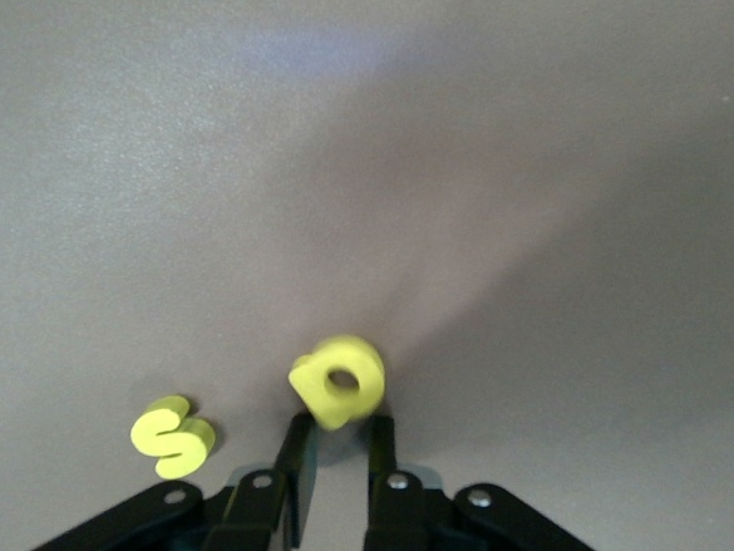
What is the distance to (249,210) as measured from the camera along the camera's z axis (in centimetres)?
13.9

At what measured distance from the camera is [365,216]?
138 mm

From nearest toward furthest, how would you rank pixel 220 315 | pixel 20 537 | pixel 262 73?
1. pixel 262 73
2. pixel 220 315
3. pixel 20 537

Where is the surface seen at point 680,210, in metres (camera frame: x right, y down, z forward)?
(0.089, -0.018, 0.134)

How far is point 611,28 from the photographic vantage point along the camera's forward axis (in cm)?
12.2

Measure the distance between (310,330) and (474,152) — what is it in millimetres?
71

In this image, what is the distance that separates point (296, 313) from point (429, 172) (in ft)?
0.187

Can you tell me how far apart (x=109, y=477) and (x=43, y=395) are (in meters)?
0.035

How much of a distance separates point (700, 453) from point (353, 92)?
15.9cm

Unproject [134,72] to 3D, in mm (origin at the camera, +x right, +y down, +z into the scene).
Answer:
(-62, -54, 129)

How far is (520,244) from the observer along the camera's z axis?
13.9 centimetres

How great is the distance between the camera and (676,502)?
0.532 feet

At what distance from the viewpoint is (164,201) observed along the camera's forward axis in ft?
0.455

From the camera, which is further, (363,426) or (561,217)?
(363,426)

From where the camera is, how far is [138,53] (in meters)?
0.128

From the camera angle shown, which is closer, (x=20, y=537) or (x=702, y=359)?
(x=702, y=359)

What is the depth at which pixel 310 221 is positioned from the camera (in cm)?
13.9

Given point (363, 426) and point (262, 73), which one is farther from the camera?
point (363, 426)

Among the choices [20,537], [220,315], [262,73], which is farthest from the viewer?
[20,537]

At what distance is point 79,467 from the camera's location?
166 mm

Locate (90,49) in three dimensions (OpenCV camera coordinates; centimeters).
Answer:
(-7.3, -6.0, 12.8)

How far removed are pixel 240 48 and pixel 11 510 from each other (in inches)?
6.84

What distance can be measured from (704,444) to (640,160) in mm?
97
